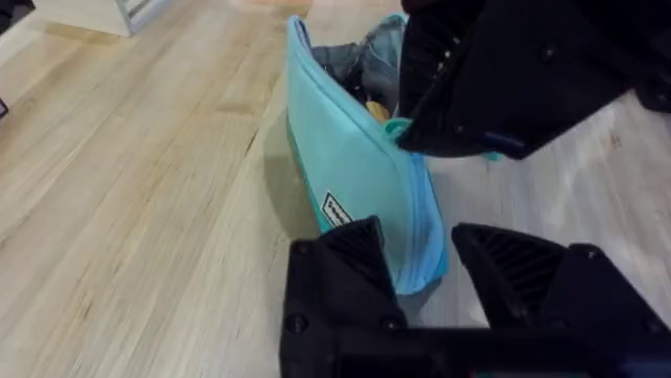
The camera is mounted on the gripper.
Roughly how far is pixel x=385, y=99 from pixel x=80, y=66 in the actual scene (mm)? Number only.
320

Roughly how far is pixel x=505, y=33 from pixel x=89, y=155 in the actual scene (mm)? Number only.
335

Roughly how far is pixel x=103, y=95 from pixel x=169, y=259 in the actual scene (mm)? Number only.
206

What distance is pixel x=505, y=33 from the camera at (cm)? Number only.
11.6

